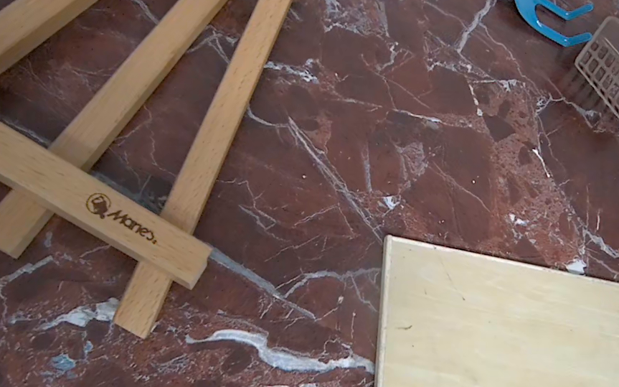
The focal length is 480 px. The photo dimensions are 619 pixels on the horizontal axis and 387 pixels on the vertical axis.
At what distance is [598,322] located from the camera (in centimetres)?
35.2

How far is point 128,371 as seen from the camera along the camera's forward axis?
0.28 metres

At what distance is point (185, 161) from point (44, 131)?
8.4 cm

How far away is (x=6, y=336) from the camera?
0.28m

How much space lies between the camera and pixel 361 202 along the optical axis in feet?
1.14

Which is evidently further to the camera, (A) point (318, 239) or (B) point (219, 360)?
(A) point (318, 239)

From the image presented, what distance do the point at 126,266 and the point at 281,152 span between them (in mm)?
118

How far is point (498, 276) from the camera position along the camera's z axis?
347mm

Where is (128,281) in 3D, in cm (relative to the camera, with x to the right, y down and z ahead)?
(-10.1, 4.9, 29.8)

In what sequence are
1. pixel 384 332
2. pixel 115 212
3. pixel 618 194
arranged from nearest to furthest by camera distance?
pixel 115 212
pixel 384 332
pixel 618 194

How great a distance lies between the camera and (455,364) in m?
0.32

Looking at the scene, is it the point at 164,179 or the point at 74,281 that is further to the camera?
the point at 164,179

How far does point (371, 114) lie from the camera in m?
0.37

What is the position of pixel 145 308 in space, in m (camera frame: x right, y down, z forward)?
(-0.085, 0.059, 0.274)

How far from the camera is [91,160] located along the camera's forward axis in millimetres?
306

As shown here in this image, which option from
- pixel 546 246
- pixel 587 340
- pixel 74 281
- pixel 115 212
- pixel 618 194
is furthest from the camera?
pixel 618 194

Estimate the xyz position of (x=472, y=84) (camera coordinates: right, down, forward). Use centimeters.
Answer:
(14.3, -8.8, 40.7)

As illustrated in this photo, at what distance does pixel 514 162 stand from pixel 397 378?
0.20 meters

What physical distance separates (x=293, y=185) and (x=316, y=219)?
0.03 meters

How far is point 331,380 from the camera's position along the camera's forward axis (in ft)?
0.99

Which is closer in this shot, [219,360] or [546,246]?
[219,360]

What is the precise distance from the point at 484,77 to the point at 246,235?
0.25 meters

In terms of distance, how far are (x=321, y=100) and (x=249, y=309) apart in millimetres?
152
